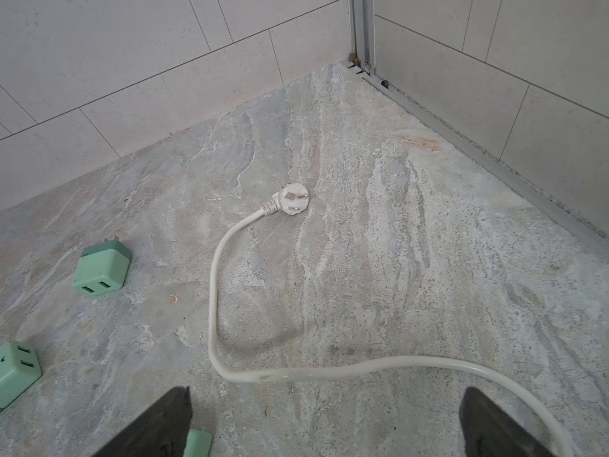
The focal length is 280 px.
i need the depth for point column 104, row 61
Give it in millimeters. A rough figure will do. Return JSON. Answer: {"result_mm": 421}
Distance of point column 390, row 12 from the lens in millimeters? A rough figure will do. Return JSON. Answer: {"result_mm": 438}
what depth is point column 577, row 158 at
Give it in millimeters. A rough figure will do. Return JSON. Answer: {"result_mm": 261}
